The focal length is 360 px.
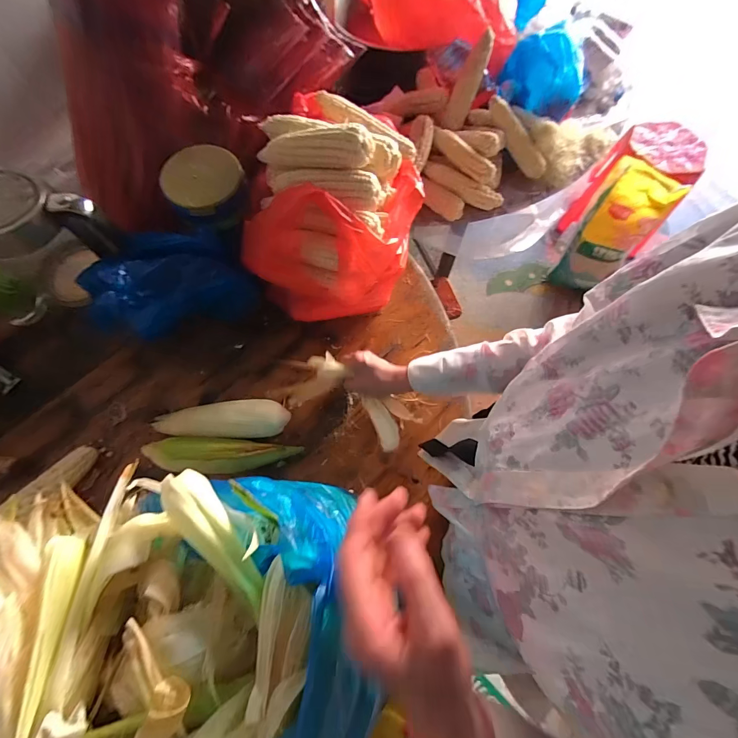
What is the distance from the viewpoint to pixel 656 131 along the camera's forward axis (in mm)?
1383

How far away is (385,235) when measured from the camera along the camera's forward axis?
573 mm

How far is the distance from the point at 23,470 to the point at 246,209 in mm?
565

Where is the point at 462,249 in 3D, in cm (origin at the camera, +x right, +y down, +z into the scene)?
(23.6, -30.2, 91.5)

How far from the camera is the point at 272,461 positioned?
23.13 inches

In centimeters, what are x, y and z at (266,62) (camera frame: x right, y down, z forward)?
(-17.2, -51.4, 60.7)

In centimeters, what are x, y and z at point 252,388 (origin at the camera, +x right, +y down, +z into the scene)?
(-20.7, 3.4, 64.7)

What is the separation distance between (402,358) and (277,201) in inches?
13.07

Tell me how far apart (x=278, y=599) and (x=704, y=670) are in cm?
25.5

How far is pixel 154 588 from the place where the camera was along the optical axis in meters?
0.298

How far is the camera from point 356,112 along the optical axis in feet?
2.006

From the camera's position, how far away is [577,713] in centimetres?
19.5

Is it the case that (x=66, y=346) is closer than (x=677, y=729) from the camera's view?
No

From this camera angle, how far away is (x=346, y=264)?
0.554 m

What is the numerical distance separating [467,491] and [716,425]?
31.5 centimetres

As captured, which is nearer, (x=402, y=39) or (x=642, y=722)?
(x=642, y=722)

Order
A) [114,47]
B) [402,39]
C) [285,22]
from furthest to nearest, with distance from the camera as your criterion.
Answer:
[402,39]
[285,22]
[114,47]

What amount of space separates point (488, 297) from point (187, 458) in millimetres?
1392

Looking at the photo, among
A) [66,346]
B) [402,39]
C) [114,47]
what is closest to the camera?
[114,47]

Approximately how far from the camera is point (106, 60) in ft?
1.766

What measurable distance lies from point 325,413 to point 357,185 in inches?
14.48

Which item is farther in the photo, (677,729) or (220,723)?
(220,723)

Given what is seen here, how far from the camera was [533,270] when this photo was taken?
1645 millimetres
